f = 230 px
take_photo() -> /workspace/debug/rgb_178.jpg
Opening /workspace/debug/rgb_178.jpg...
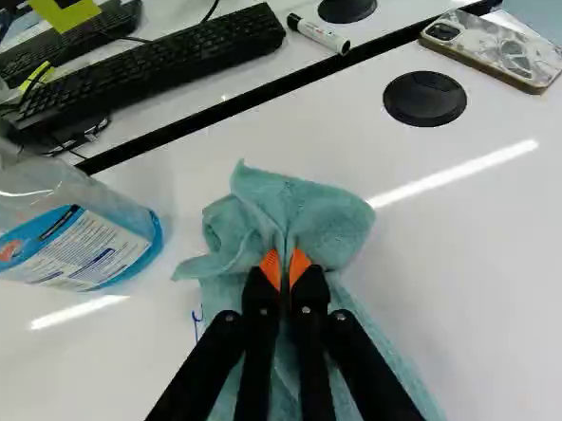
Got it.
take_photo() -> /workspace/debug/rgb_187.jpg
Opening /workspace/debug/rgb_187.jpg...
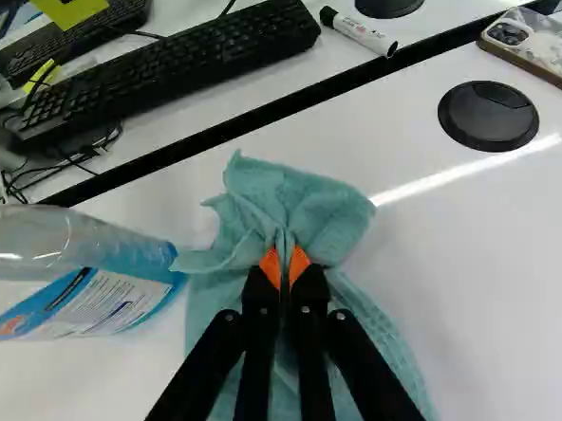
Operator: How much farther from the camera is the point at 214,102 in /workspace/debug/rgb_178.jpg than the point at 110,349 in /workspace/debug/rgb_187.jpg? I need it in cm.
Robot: 11.9 centimetres.
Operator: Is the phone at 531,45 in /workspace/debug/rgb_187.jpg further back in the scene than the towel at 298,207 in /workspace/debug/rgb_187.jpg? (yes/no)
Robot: Yes.
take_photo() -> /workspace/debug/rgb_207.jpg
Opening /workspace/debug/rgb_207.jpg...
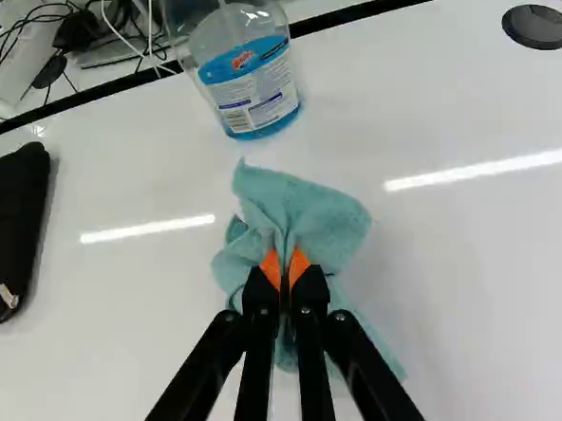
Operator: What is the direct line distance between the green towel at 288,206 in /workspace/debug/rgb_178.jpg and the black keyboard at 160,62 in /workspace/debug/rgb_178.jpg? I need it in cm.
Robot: 33.2 centimetres.
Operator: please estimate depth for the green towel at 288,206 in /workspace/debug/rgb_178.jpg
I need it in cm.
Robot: 16.8 centimetres.
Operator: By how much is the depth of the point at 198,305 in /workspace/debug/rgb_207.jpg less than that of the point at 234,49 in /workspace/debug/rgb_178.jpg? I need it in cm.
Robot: 7.9 centimetres.
